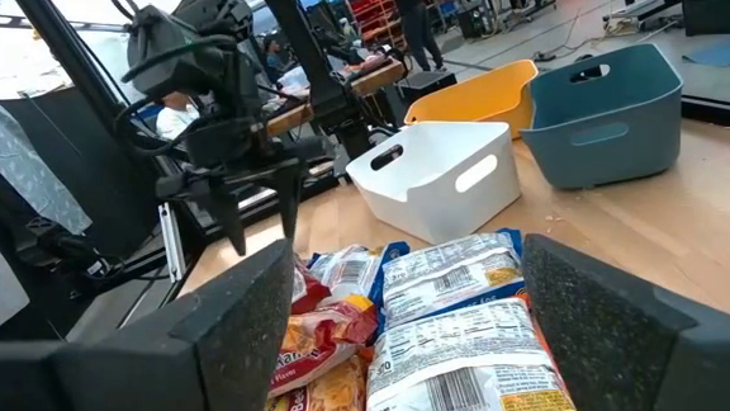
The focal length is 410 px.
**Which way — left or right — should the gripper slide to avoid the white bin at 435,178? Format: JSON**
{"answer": "left"}

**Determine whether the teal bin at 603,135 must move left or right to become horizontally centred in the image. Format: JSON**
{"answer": "left"}

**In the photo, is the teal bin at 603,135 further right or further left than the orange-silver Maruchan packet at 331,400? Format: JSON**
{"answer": "right"}

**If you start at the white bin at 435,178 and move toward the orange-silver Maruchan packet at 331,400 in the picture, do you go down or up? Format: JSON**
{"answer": "down"}

